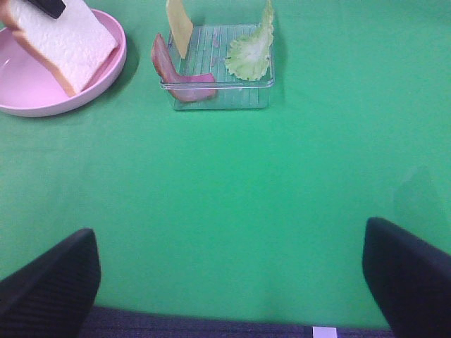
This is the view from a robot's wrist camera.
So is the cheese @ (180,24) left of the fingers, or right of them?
left

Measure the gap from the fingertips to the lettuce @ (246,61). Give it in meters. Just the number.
0.397

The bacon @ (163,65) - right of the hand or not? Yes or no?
no

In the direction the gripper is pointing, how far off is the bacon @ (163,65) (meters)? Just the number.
0.315

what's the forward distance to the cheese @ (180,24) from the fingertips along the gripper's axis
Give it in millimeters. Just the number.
423

